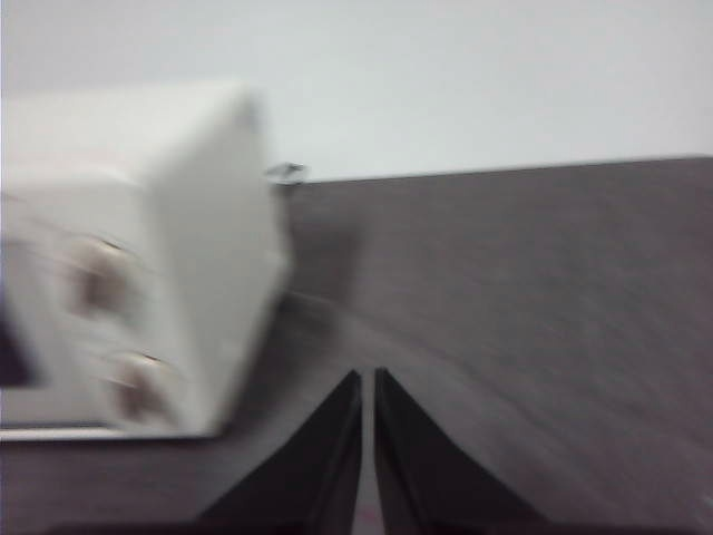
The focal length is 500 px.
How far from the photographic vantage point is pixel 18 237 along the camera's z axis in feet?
0.796

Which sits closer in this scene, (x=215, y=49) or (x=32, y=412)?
(x=32, y=412)

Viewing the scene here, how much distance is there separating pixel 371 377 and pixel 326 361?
0.041 meters

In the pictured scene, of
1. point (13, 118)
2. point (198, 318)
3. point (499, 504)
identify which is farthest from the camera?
point (13, 118)

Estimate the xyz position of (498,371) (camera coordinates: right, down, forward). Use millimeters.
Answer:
(98, 78, 372)

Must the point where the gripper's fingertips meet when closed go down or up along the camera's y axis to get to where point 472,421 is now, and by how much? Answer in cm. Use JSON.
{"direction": "down", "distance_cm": 7.4}

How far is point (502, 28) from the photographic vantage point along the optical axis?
0.597 m

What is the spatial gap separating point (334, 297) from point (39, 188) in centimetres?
27.8

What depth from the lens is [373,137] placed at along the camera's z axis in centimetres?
68.0

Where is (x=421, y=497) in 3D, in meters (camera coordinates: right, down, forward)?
(0.008, 0.032, 0.070)

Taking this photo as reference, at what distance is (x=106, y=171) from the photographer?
0.736 feet

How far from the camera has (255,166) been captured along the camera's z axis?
373mm

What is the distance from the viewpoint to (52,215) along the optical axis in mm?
234

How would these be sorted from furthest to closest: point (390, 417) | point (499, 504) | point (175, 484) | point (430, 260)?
point (430, 260), point (175, 484), point (390, 417), point (499, 504)

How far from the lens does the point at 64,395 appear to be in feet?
0.993

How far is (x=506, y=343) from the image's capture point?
1.300 feet

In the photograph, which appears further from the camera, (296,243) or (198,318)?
(296,243)

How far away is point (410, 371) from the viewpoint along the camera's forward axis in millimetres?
380

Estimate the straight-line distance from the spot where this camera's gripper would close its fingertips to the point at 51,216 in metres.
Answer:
0.191

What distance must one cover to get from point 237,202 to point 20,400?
0.181 metres

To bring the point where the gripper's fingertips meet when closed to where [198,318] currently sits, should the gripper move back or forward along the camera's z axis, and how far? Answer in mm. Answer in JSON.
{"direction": "forward", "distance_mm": 156}

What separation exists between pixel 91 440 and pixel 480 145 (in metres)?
0.551

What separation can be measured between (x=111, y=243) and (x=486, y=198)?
47.8 cm

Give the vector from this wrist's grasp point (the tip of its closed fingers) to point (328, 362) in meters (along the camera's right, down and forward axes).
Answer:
(-0.030, 0.047, 0.272)

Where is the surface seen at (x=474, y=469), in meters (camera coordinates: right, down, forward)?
(0.017, 0.031, 0.078)

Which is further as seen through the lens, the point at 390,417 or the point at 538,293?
the point at 538,293

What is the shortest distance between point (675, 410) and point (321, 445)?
328 millimetres
